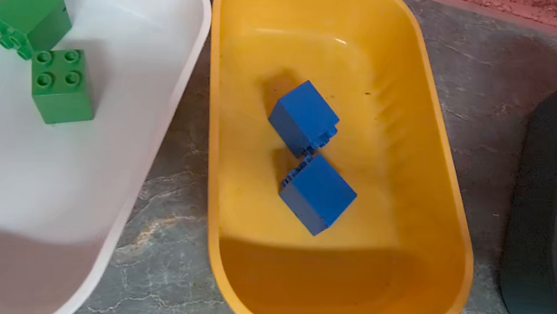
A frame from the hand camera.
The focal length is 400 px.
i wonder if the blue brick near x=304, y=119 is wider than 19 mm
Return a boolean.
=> True
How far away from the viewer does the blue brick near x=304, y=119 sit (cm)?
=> 29.3 cm.
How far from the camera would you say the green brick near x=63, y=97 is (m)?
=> 0.259 m.
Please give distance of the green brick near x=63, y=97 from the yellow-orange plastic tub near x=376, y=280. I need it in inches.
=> 9.7 in.
